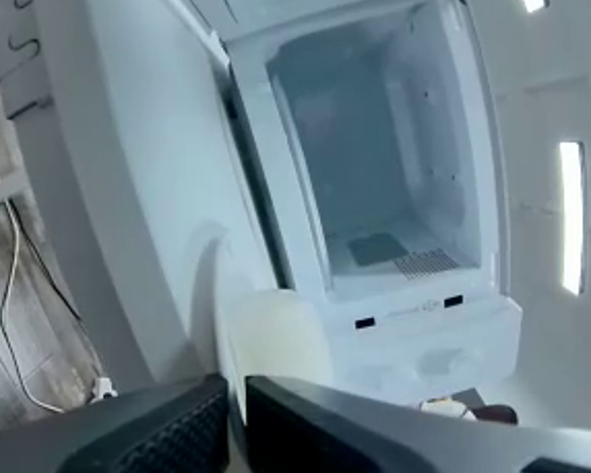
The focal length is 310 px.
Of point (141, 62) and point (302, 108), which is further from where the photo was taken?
point (302, 108)

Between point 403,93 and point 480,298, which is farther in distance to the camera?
point 403,93

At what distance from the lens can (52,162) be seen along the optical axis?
10.4 centimetres

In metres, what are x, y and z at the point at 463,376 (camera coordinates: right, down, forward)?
(0.193, 0.156, 0.328)

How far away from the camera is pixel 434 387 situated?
1.090 ft

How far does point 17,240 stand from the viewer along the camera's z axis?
65.7 centimetres

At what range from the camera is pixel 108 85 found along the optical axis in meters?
0.080

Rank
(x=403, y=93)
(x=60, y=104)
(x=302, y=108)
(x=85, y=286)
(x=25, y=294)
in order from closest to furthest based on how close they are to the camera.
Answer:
(x=60, y=104), (x=85, y=286), (x=403, y=93), (x=302, y=108), (x=25, y=294)

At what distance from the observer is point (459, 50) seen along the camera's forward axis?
26.0cm

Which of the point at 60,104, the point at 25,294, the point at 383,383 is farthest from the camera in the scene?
the point at 25,294

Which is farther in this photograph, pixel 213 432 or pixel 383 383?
pixel 383 383

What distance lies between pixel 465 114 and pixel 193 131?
258 millimetres

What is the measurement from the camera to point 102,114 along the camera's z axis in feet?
0.268

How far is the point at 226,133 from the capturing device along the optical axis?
0.264 metres

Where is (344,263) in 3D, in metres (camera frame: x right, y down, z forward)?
(0.067, 0.037, 0.433)

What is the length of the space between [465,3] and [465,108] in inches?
4.00

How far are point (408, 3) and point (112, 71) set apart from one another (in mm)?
287

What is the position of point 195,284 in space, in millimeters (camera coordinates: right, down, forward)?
(-42, 21, 128)

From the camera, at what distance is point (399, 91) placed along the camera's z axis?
0.456 m

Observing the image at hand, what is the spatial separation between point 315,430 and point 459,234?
358mm

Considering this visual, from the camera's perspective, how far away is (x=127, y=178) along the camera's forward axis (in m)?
0.088

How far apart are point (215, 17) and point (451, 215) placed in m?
0.355

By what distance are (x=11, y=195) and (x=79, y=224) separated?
0.810 meters
